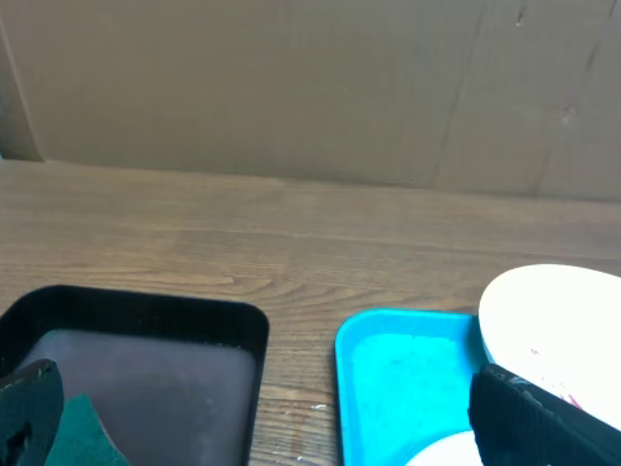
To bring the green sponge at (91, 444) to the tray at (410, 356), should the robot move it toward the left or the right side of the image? right
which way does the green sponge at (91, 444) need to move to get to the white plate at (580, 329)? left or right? right
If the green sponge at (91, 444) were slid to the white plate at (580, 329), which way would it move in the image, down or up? up
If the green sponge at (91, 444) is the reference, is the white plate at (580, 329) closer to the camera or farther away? farther
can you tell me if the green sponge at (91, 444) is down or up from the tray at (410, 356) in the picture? down
